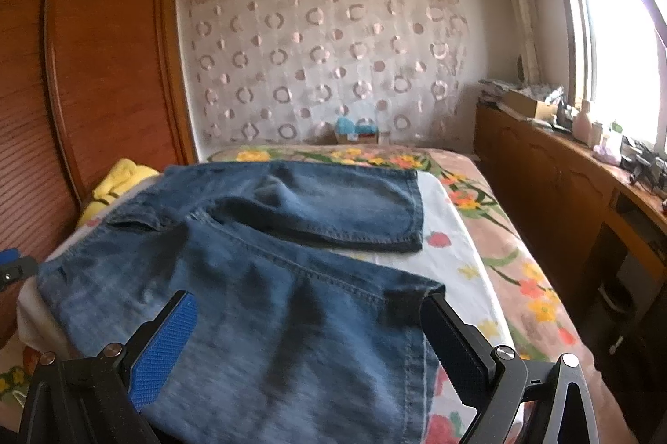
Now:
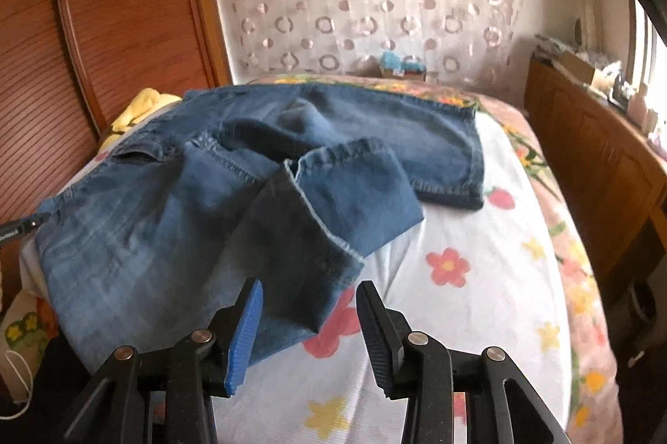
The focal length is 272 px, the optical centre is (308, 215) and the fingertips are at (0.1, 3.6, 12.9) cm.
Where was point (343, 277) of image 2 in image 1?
[325, 314]
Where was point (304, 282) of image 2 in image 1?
[293, 321]
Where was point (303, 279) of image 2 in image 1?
[292, 319]
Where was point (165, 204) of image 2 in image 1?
[174, 266]
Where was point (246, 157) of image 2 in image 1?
[237, 228]
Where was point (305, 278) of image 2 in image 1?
[294, 318]
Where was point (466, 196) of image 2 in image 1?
[408, 242]
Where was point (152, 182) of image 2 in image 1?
[155, 248]
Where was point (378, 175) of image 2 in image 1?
[340, 235]
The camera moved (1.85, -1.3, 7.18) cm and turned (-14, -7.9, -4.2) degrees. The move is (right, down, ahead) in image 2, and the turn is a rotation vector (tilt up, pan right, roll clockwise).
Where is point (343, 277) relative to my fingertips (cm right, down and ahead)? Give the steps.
Match in image 1: (325, 314)
Lens distortion: too large to triangulate
Depth by eye ≈ 14.5 cm
Right of the camera = (x − centre x) × depth ÷ focal length = (343 − 308) × 14.5 ÷ 272 = 1.9 cm
Down from the camera = (y − centre y) × depth ÷ focal length = (277 − 215) × 14.5 ÷ 272 = 3.3 cm
Offset = (right, down, depth) − fingertips = (1.9, 3.3, 14.5) − (0.1, 3.6, 12.9) = (1.8, -0.3, 1.6) cm
Would the fingertips close on that exact spot? no
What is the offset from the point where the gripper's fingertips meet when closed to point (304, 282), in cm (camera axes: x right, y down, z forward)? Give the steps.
Match in image 1: (293, 321)
Lens distortion: too large to triangulate
Depth by eye ≈ 15.3 cm
Right of the camera = (x − centre x) × depth ÷ focal length = (304 − 308) × 15.3 ÷ 272 = -0.2 cm
Down from the camera = (y − centre y) × depth ÷ focal length = (282 − 215) × 15.3 ÷ 272 = 3.8 cm
Offset = (right, down, depth) − fingertips = (-0.2, 3.8, 15.3) − (0.1, 3.6, 12.9) = (-0.3, 0.2, 2.4) cm
Would the fingertips close on that exact spot? no
